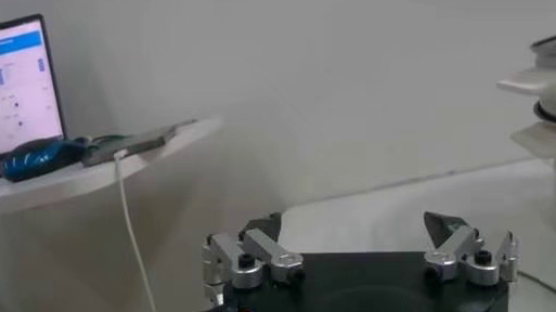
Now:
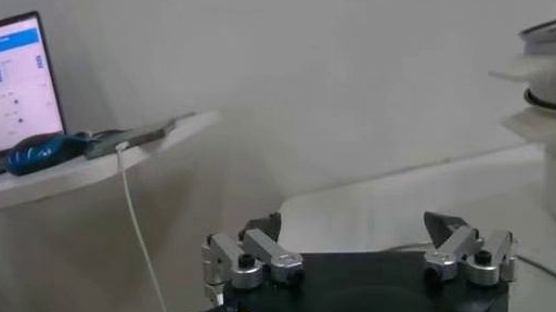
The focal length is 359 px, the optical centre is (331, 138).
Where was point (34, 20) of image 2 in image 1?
[37, 22]
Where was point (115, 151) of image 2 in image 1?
[113, 159]
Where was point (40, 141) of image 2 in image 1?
[37, 147]
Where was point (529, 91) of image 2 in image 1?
[539, 106]
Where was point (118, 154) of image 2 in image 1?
[116, 162]
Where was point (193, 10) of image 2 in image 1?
[197, 16]
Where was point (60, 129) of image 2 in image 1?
[59, 133]
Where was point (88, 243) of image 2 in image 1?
[84, 248]
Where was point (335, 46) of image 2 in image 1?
[340, 54]
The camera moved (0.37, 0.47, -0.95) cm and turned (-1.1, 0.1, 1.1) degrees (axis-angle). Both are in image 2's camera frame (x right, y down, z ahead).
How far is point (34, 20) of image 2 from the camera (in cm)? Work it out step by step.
Match in image 1: (37, 22)
Lens distortion: small
Corrected for the turn = (37, 22) rotated by (1.1, -0.1, -1.1) degrees = (32, 20)
Disparity in x = 32 - 34 = -2 px, too small to triangulate
Estimated depth ≈ 64.6 cm
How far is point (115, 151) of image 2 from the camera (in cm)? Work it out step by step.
Match in image 1: (113, 159)
Lens distortion: small
Corrected for the turn = (113, 159) rotated by (1.1, -0.1, -1.1) degrees = (113, 156)
Disparity in y = 156 - 151 = 5 px, too small to triangulate
Estimated depth ≈ 36.3 cm
